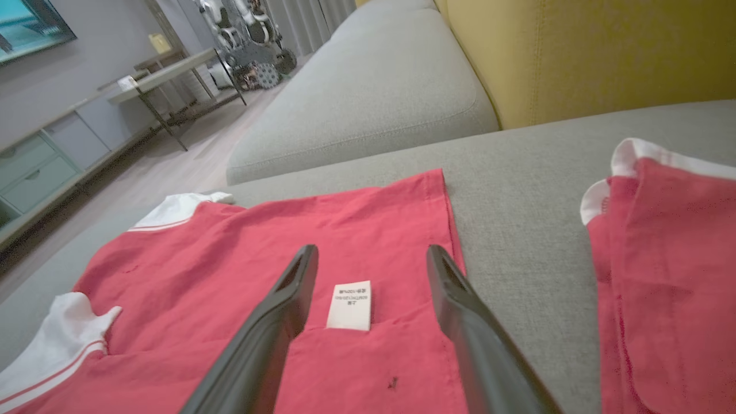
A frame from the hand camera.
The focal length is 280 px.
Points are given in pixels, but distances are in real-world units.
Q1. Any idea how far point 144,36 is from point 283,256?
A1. approx 12 ft

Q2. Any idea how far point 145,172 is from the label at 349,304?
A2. approx 8 ft

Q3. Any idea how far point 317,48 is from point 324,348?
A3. approx 12 ft

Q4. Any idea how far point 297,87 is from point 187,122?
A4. approx 7 ft

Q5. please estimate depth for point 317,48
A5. Its depth is about 11 ft.

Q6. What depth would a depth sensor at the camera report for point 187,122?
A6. 8 ft from the camera.

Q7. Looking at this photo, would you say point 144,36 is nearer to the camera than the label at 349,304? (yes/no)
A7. no

